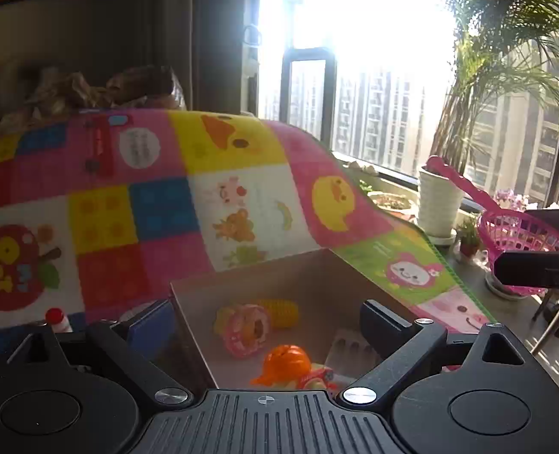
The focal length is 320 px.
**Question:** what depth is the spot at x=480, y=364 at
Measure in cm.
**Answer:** About 6.6 centimetres.

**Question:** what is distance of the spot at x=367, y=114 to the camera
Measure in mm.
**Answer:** Approximately 2470 millimetres.

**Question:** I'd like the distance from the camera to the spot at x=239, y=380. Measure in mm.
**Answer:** 277 millimetres or so.

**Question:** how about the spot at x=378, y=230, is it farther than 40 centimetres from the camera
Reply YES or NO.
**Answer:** YES

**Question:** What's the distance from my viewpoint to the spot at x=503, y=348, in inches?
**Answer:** Maybe 3.0 inches.

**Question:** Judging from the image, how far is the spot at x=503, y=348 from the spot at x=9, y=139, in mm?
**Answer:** Approximately 693 millimetres.

